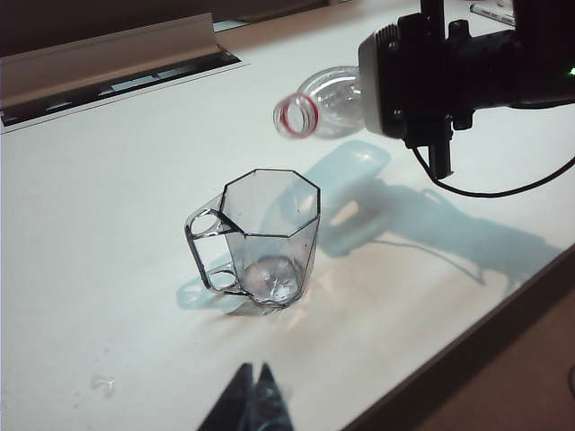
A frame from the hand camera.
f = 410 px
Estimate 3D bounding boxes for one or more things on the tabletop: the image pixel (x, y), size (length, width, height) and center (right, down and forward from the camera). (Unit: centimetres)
1. clear plastic mug: [269, 220], [15.8, 9.1, 10.3], [-5.0, 1.6, 35.8] cm

